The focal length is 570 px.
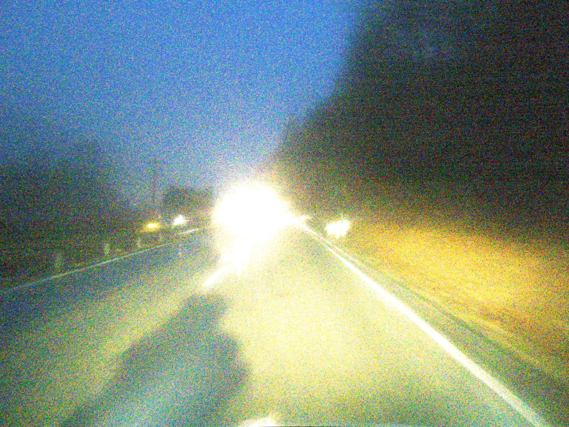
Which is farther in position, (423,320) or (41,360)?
(423,320)

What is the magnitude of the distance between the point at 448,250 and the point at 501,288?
4.73 metres

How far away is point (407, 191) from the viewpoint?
31.4 metres

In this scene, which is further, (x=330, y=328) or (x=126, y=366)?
(x=330, y=328)

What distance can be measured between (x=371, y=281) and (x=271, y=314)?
5.01 m

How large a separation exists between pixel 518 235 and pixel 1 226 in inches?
1552

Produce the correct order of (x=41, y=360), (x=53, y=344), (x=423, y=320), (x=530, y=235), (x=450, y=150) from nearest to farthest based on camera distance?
(x=41, y=360) < (x=53, y=344) < (x=423, y=320) < (x=530, y=235) < (x=450, y=150)

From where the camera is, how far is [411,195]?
29.3m

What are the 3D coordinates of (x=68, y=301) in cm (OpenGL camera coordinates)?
(-358, -140, -967)

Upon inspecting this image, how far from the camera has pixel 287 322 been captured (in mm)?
8006

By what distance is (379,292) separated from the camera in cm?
1117

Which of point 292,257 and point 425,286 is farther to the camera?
point 292,257

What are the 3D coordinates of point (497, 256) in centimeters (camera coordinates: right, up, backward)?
(425, -81, -1130)

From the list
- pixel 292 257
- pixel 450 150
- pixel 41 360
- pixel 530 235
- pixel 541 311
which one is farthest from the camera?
pixel 450 150

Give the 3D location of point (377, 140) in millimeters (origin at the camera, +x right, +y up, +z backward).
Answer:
(6074, 4553, -37194)

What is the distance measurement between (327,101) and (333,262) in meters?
29.1

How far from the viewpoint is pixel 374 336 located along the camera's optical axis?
7.22 metres

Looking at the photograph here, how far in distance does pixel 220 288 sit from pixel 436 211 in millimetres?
11095

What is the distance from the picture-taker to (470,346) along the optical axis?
6.77 meters

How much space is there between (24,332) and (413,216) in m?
17.9

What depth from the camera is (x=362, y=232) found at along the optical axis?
93.1 ft

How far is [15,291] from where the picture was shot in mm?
11338

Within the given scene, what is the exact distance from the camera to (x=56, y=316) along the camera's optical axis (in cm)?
846
